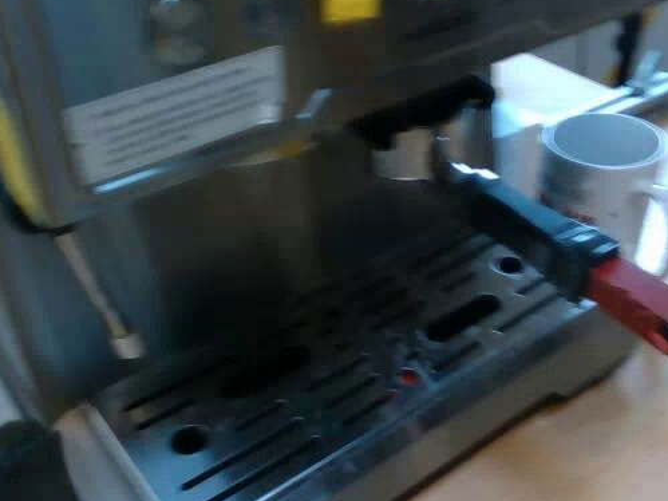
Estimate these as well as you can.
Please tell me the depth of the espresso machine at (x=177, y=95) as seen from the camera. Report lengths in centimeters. ~24.9 centimeters
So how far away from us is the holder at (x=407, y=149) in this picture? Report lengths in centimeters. ~38.7 centimeters
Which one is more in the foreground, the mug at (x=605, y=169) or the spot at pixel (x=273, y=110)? The spot at pixel (x=273, y=110)
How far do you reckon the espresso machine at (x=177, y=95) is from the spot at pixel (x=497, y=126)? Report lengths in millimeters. ~382 millimeters
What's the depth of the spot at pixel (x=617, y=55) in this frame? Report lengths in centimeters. ~108.9 centimeters
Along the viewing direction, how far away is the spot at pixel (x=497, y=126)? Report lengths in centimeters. ~59.1 centimeters
